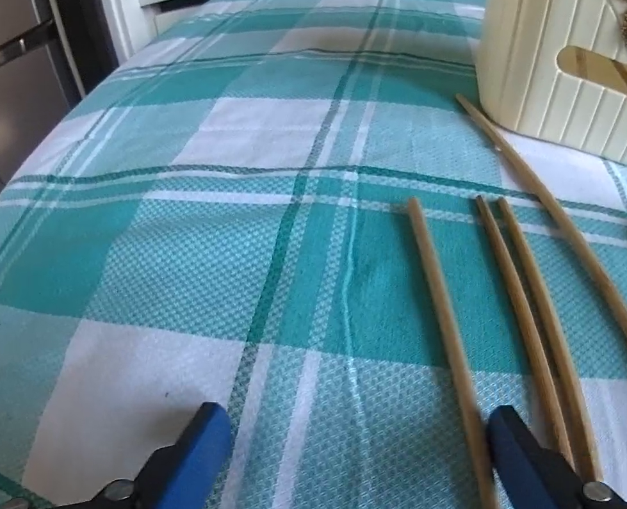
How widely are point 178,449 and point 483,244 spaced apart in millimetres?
137

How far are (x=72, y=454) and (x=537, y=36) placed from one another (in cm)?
28.4

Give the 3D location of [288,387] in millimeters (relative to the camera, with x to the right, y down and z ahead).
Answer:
(-9, 42, 122)

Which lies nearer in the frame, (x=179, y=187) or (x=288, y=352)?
(x=288, y=352)

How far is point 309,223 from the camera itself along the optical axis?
0.169 metres

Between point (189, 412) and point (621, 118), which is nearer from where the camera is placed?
point (189, 412)

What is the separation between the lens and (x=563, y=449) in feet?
0.310

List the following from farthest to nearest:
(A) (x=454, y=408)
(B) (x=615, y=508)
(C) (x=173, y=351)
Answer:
(C) (x=173, y=351) → (A) (x=454, y=408) → (B) (x=615, y=508)

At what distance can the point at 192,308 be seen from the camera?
146 mm

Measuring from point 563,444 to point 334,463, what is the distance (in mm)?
74

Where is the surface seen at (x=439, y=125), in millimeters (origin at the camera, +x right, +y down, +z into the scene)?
(72, -78, 217)

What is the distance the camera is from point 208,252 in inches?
6.39

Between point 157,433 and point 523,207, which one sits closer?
point 157,433

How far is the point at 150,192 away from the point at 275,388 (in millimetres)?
130

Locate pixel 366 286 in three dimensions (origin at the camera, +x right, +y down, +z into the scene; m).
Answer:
(0.020, 0.012, 0.146)

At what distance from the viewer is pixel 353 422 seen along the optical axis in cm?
11.3

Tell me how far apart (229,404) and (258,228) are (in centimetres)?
7.6

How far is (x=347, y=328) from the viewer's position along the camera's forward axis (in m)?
0.135

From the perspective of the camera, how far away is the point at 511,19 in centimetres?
17.3

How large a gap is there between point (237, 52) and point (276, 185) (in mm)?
213

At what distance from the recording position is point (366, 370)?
124 millimetres

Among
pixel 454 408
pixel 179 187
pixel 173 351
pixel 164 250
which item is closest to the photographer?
pixel 454 408

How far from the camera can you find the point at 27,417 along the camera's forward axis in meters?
0.119
